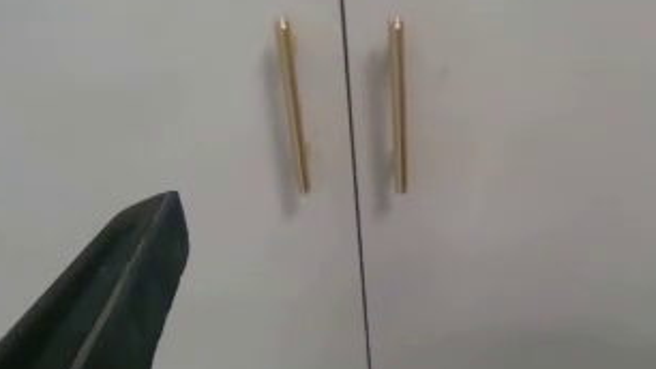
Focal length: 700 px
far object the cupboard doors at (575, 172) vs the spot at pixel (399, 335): The spot at pixel (399, 335).
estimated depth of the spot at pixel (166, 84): 0.58m.
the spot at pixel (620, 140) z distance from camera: 0.57m.
